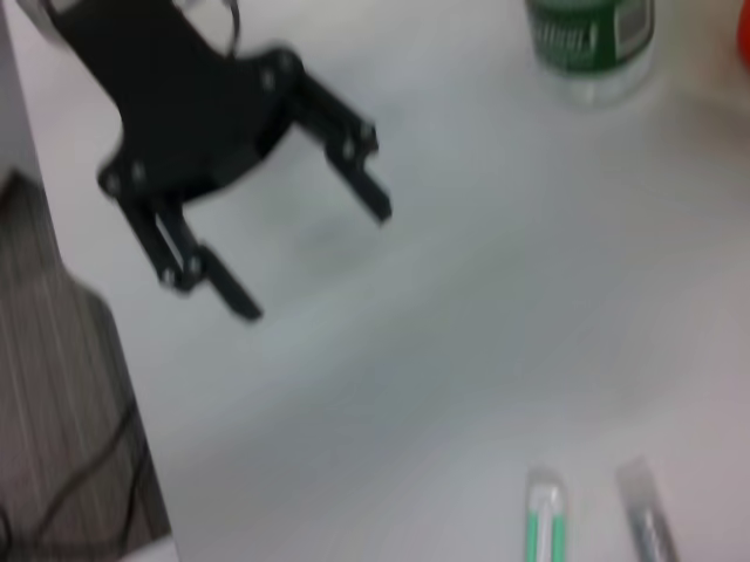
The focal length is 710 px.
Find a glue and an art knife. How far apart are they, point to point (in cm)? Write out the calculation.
Glue: pixel (649, 529), depth ~ 29.3 cm
Art knife: pixel (546, 522), depth ~ 30.6 cm
Offset in the image plane ~ 3.9 cm
Depth offset = 30.6 - 29.3 = 1.3 cm
Distance = sqrt(offset in the image plane**2 + depth offset**2) = sqrt(3.9**2 + 1.3**2) = 4.1 cm
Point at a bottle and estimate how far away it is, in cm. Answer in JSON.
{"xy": [592, 42], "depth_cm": 32.9}
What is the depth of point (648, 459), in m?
0.303
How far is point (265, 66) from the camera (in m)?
0.267
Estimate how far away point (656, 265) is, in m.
0.330
